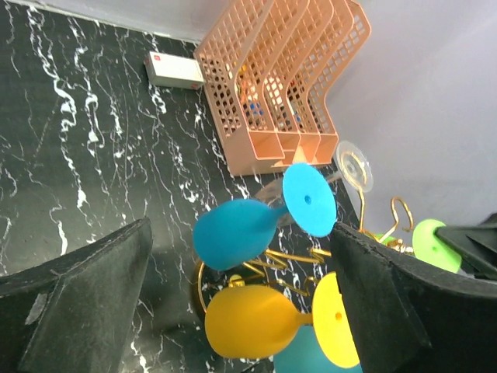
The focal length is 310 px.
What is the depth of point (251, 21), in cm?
58.2
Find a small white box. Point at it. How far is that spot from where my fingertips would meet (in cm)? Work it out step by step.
Where the fingertips would meet: pixel (239, 227), depth ≈ 14.9 cm
Small white box: pixel (168, 70), depth ≈ 60.7 cm
Forward = object depth - fingertip depth = 60.7 - 14.9 = 45.8 cm
Right of the fingertips ≈ -14.8 cm
Down from the fingertips ≈ -25.6 cm
Straight-line distance = √(forward² + right² + down²) = √(45.8² + (-14.8)² + (-25.6)²) = 54.5 cm
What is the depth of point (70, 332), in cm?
8.0
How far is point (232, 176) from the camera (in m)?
0.65
